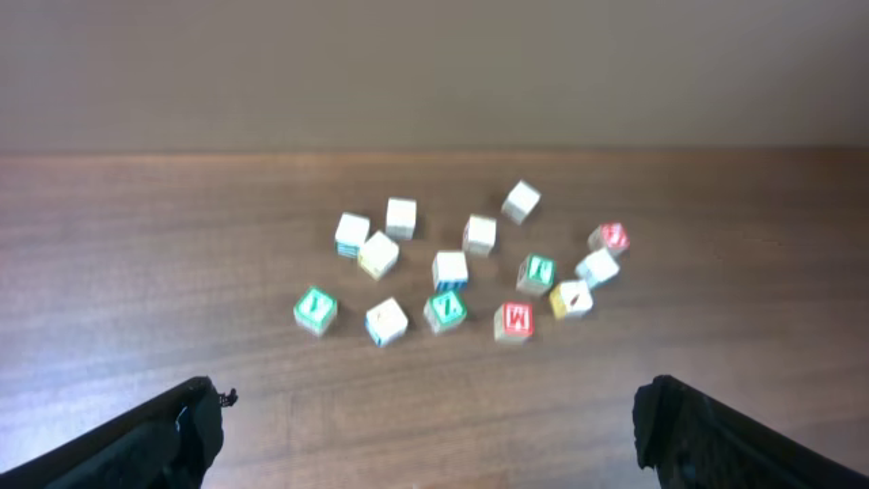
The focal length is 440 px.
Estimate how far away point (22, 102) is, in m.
0.40
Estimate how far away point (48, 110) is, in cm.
41.5
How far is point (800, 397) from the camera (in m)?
0.49
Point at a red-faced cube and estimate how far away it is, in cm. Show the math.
Position in the image: (513, 318)
Endpoints: (513, 303), (513, 342)
Apparent span = 342 − 303 = 39 px
Physical span ≈ 4.1 cm
Distance = focal length × physical span / apparent span = 440 × 4.1 / 39 = 46.3 cm
